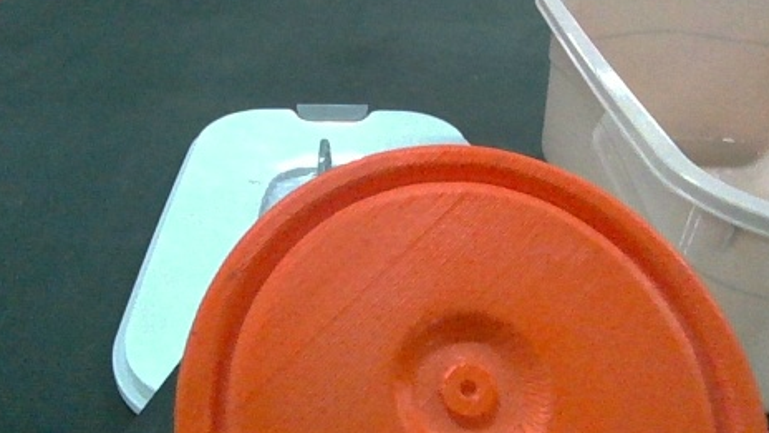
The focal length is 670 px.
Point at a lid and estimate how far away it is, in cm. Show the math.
Pixel: (449, 354)
Endpoints: (186, 351), (739, 351)
Size in pixels = 739 - 186 = 553 px
Actual size ~ 5.2 cm
Distance from the camera = focal length * actual size / size in pixels = 670 * 5.2 / 553 = 6.3 cm
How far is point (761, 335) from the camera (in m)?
0.292
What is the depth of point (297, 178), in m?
0.512
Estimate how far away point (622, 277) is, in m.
0.064
